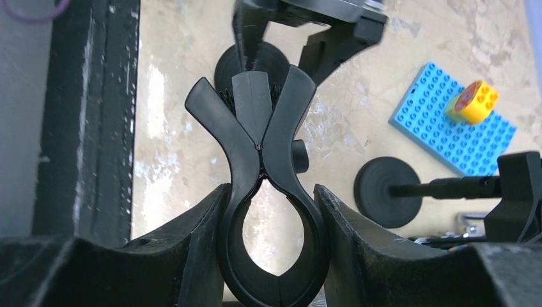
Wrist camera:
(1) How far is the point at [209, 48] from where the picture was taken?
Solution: Maybe 42.0 cm.
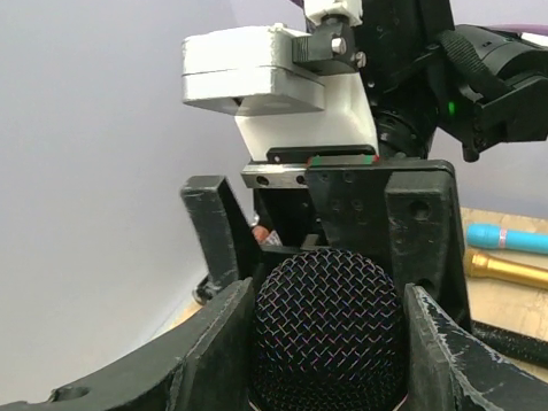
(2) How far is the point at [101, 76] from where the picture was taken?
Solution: Maybe 79.7 cm.
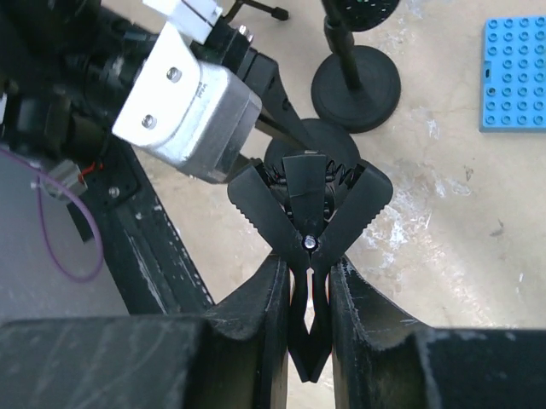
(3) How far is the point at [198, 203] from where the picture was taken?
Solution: Maybe 50.9 cm.
